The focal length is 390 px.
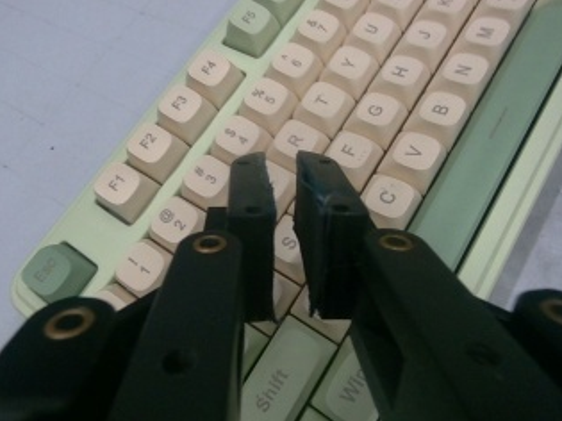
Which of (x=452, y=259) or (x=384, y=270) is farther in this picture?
(x=452, y=259)

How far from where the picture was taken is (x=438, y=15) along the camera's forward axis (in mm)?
151

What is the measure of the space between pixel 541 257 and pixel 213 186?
11.7 cm

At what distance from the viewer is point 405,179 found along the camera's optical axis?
13.0 cm

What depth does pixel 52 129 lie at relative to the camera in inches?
8.10

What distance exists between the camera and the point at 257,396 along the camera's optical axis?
0.355ft

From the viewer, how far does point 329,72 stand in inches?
5.79

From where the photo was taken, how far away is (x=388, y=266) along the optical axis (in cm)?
7.2

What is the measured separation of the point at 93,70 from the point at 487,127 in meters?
0.205

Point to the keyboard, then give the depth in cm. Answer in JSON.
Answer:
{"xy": [420, 131], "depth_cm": 13.6}

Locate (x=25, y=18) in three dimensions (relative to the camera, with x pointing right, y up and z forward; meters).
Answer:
(-0.172, 0.130, 0.251)

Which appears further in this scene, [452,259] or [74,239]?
[74,239]

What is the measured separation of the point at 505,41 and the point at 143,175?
5.52 inches

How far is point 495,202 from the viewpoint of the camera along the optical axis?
12.9 centimetres

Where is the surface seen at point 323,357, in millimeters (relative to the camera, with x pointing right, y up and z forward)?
(12, -43, 113)

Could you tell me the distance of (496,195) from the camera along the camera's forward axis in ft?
0.429

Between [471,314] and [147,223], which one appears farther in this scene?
[147,223]

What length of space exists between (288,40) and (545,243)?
124mm
